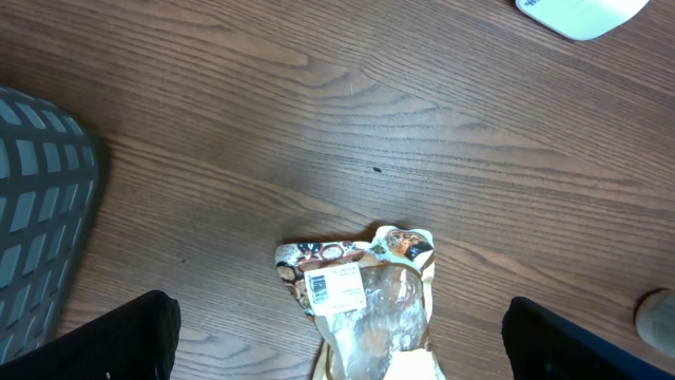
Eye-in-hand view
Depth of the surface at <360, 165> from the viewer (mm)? Approx. 333 mm
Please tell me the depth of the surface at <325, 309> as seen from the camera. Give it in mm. Approx. 306 mm
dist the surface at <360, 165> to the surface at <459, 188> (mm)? Approx. 105 mm
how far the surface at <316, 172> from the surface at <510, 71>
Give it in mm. Approx. 217 mm
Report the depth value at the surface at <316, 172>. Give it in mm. Approx. 330 mm
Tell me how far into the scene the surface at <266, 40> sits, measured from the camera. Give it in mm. Approx. 310 mm
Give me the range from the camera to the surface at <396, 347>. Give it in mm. Approx. 322 mm
